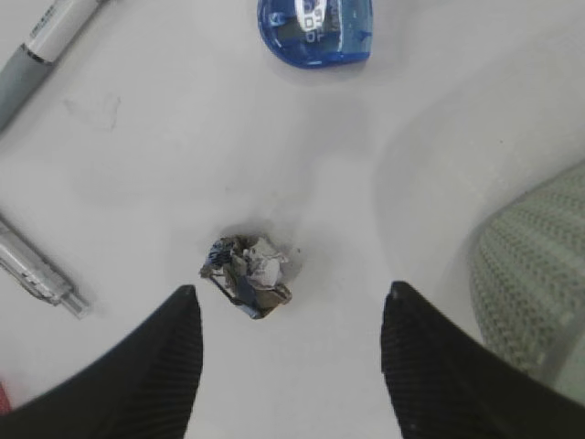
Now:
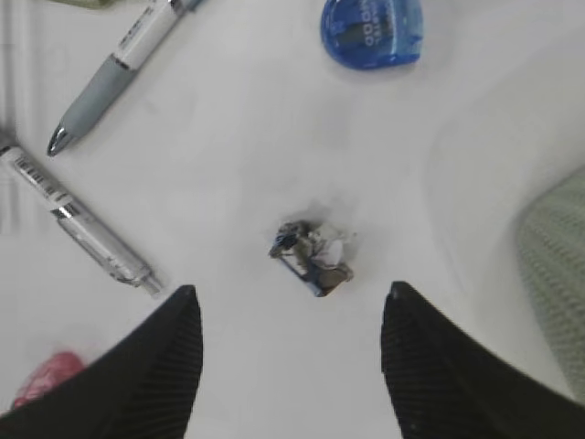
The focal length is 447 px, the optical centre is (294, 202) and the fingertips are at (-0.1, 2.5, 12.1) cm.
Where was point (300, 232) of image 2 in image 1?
[235, 249]
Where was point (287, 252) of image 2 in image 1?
[218, 273]
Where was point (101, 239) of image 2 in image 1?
[16, 252]
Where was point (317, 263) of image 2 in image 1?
[253, 284]
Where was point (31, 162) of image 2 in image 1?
out of view
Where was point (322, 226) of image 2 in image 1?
[258, 242]
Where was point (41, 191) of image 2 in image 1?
out of view
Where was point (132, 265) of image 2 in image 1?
[50, 282]
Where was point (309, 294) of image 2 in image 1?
[245, 317]
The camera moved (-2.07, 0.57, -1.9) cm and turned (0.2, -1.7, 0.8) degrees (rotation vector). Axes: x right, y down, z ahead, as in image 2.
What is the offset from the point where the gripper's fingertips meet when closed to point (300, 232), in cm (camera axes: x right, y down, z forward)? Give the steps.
Same point in image 1: (235, 249)
Lens distortion: small
With the camera's turn undone = (235, 249) rotated by (-0.2, 1.7, -0.8) degrees = (249, 251)
Shift in x = 249 - 300 = -51 px
Pixels from centre = 249 - 294 = -45 px
Depth = (focal length * move right - pixels from centre * move ahead) / shift = (447 * (-2.07) - (-45) * (-1.9)) / (-51) = (-925.29 - 85.5) / (-51) = -1010.79 / (-51) = 19.8 cm
Right of the camera = (x - centre x) * depth / focal length = (300 - 294) * 19.8 / 447 = 0.3 cm
Down from the camera = (y - centre y) * depth / focal length = (232 - 202) * 19.8 / 447 = 1.3 cm
From the fingertips = (right, down, depth) - fingertips = (0.3, 1.3, 19.8) - (-0.1, 2.5, 12.1) = (0.4, -1.2, 7.7) cm
Between the fingers? no
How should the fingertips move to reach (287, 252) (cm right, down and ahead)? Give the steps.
Same point in image 1: (218, 273)
Lens distortion: small
With the camera's turn undone = (218, 273) rotated by (-0.2, 1.7, -0.8) degrees = (233, 275)
Shift in x = 233 - 287 = -54 px
Pixels from centre = 233 - 294 = -61 px
Depth = (focal length * move right - pixels from centre * move ahead) / shift = (447 * (-2.07) - (-61) * (-1.9)) / (-54) = (-925.29 - 115.9) / (-54) = -1041.19 / (-54) = 19.3 cm
Right of the camera = (x - centre x) * depth / focal length = (287 - 294) * 19.3 / 447 = -0.3 cm
Down from the camera = (y - centre y) * depth / focal length = (252 - 202) * 19.3 / 447 = 2.2 cm
From the fingertips = (right, down, depth) - fingertips = (-0.3, 2.2, 19.3) - (-0.1, 2.5, 12.1) = (-0.2, -0.3, 7.2) cm
Between the fingers? no
